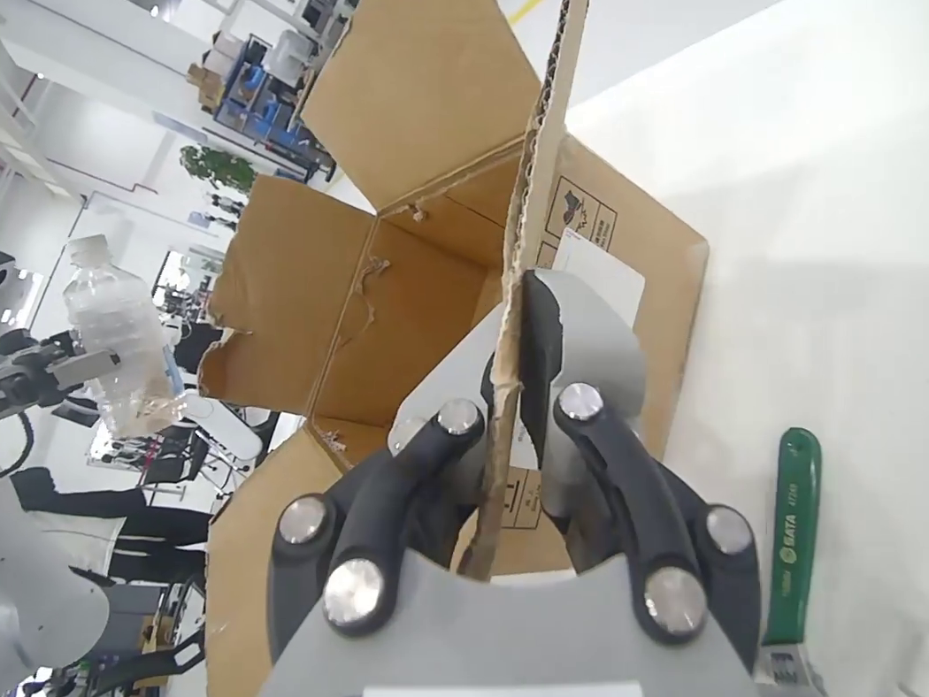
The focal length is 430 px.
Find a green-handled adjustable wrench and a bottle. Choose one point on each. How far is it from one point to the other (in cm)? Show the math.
Green-handled adjustable wrench: pixel (786, 677), depth ≈ 19.6 cm
Bottle: pixel (113, 313), depth ≈ 34.4 cm
Difference in the image plane ≈ 51.3 cm
Depth difference = 34.4 - 19.6 = 14.8 cm
Straight-line distance = √(difference in the image plane² + depth difference²) = √(51.3² + 14.8²) = 53.4 cm
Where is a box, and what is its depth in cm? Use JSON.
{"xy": [341, 307], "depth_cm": 47.1}
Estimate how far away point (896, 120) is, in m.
0.23
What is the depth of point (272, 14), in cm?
473.2
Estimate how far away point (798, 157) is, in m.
0.28
